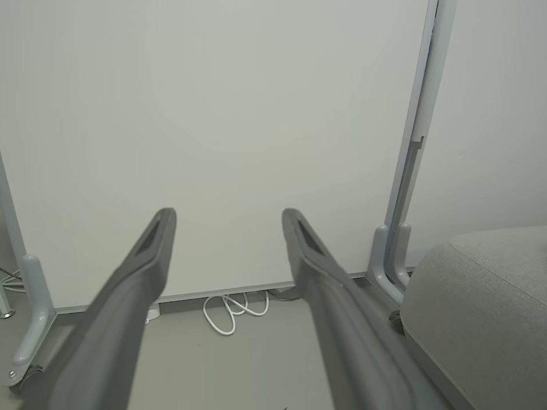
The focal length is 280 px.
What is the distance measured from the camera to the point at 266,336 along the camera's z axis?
768mm

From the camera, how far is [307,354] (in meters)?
0.73

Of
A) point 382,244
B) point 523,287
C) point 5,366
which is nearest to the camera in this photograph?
point 523,287

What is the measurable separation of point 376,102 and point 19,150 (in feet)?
2.74

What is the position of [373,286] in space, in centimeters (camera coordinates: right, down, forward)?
(33.5, 27.7, 100.0)

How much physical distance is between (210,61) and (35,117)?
385 millimetres

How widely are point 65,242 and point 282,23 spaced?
717 mm

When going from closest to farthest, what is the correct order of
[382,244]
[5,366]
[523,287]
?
[523,287] → [5,366] → [382,244]

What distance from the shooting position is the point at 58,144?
53.9cm

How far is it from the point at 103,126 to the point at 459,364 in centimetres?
83.5

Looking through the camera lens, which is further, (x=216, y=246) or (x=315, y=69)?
(x=216, y=246)

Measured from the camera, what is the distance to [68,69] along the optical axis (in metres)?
0.49

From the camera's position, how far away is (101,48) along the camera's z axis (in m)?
0.50

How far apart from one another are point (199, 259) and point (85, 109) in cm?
45.3

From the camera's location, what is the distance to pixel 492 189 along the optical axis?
3.128 ft

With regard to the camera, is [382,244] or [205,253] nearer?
[205,253]

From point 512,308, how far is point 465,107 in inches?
22.24

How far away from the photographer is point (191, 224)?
0.70 meters

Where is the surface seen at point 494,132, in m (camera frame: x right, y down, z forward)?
(0.636, -0.209, 0.864)

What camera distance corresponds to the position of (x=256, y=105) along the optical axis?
0.64 m

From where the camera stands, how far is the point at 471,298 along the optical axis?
0.53 metres

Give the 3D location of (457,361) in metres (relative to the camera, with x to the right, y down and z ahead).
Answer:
(0.332, 0.284, 0.544)

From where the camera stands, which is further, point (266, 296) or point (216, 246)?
point (266, 296)
